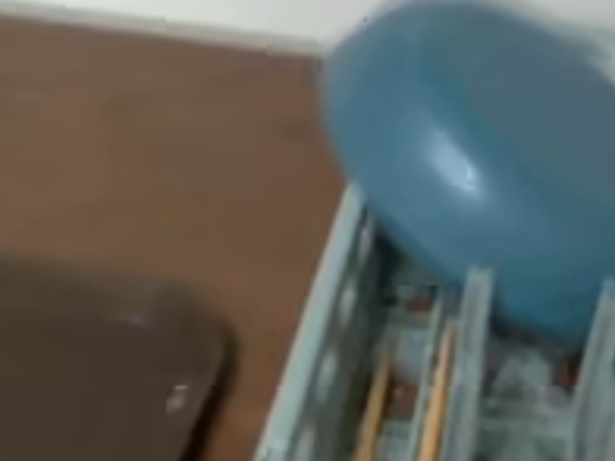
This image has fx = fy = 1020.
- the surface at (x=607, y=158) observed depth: 44.5 centimeters
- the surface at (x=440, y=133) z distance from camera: 41.1 centimeters
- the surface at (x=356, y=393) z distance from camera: 44.0 centimeters
